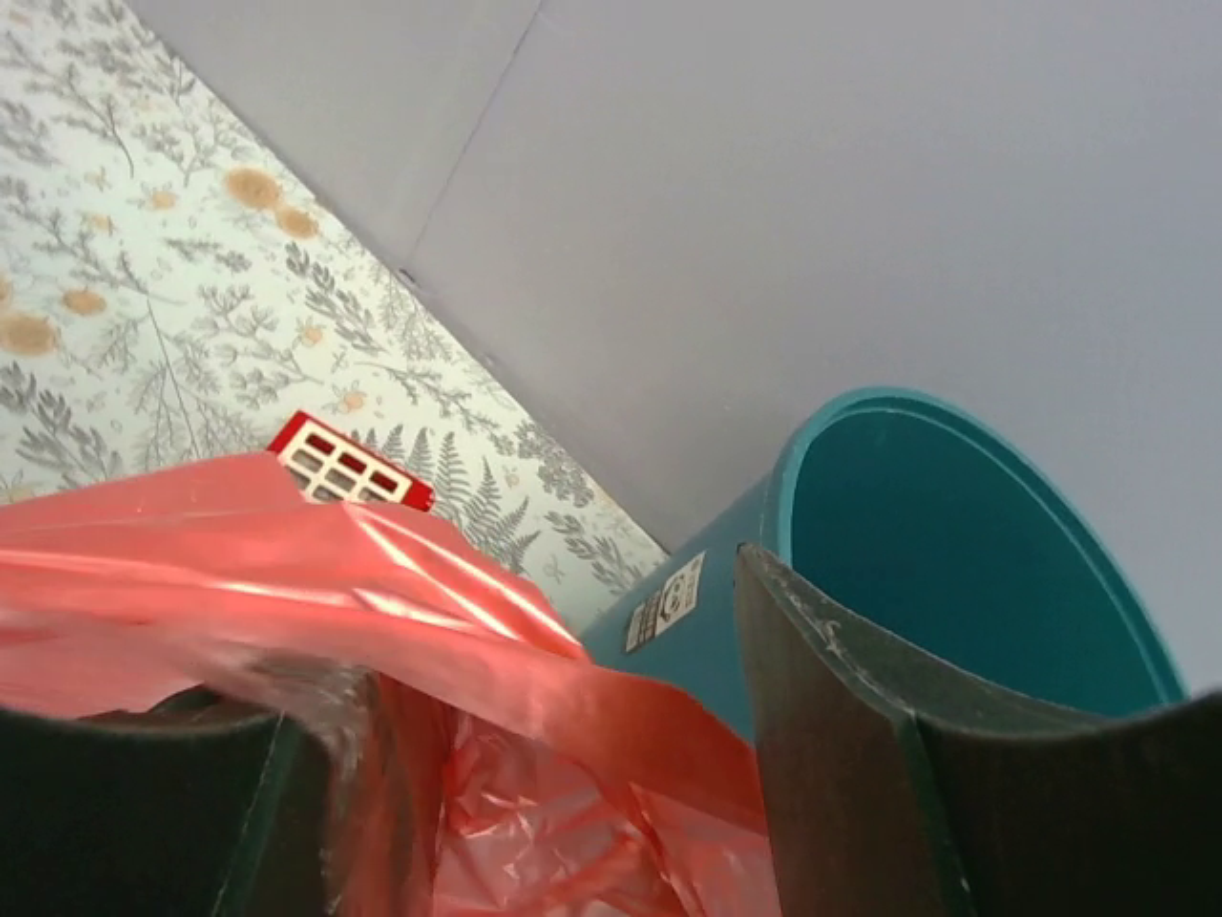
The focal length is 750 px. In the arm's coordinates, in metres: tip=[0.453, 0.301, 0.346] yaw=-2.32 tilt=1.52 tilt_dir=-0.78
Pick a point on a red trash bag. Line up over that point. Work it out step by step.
Red trash bag: pixel (273, 616)
Where the gripper would land: (294, 836)
Error right in the picture ≈ -0.058 m
Error up in the picture ≈ -0.030 m (measured in the arm's xy plane; from this camera angle, the point appears above the landing spot)
Picture right, in the arm's axes = (cos(yaw), sin(yaw)) = (cos(-2.32), sin(-2.32)) = (-0.681, -0.732)
Picture up, in the arm's axes = (-sin(yaw), cos(yaw)) = (0.732, -0.681)
Move = error right × picture right + error up × picture up = -0.058 × (-0.681, -0.732) + (-0.030) × (0.732, -0.681) = (0.018, 0.063) m
New position = tip + move = (0.453, 0.301) + (0.018, 0.063) = (0.471, 0.364) m
Distance to move = √(0.018² + 0.063²) = 0.066 m
Lined up already (within 0.02 m)? 0.066 ≥ 0.02, so no
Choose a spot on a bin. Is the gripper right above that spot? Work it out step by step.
Bin: pixel (892, 501)
Where the gripper would land: (294, 836)
Error right in the picture ≈ 0.230 m
Error up in the picture ≈ 0.149 m
Picture right, in the arm's axes = (cos(yaw), sin(yaw)) = (cos(-2.32), sin(-2.32)) = (-0.681, -0.732)
Picture up, in the arm's axes = (-sin(yaw), cos(yaw)) = (0.732, -0.681)
Move = error right × picture right + error up × picture up = 0.230 × (-0.681, -0.732) + 0.149 × (0.732, -0.681) = (-0.048, -0.270) m
New position = tip + move = (0.453, 0.301) + (-0.048, -0.270) = (0.405, 0.031) m
Distance to move = √((-0.048)² + (-0.270)²) = 0.274 m
Lined up (within 0.02 m)? 0.274 ≥ 0.02, so no
